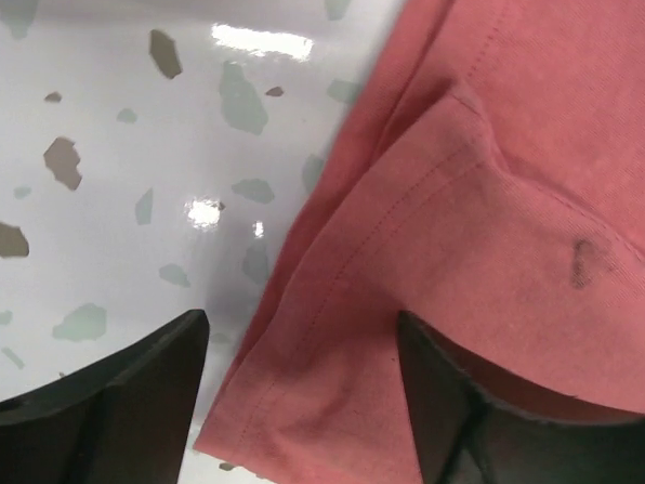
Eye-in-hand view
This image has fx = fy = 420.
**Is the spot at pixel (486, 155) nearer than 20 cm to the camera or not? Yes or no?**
yes

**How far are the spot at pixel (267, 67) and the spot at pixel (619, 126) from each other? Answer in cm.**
11.0 cm

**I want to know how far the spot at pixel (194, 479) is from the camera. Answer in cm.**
18.5 cm

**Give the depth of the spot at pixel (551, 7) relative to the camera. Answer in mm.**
119 mm

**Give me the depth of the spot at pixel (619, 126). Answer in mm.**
130 mm

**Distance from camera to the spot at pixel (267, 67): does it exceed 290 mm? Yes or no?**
no

